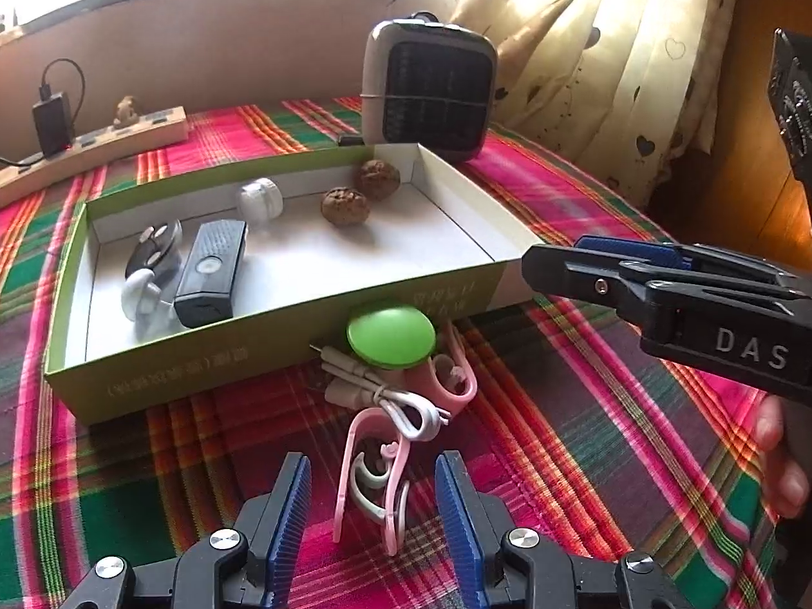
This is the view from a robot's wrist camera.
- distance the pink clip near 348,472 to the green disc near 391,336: 5.0 centimeters.
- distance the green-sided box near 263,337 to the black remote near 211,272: 4.9 centimeters.
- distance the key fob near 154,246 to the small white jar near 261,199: 6.8 centimeters.
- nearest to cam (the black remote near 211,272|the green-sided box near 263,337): The green-sided box.
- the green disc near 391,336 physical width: 3.3 centimeters.
